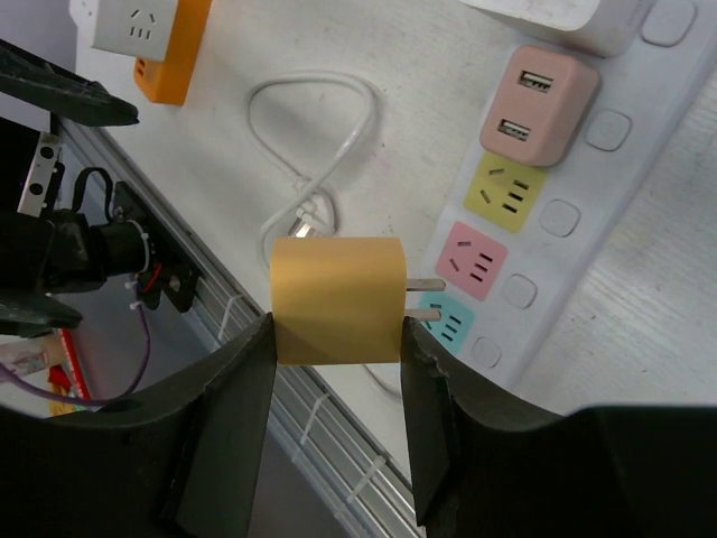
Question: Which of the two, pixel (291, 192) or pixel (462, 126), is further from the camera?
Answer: Pixel (291, 192).

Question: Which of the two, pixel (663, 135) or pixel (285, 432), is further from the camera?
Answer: Pixel (285, 432).

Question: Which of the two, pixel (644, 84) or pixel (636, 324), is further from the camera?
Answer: Pixel (636, 324).

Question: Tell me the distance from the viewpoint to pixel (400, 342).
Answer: 0.145 m.

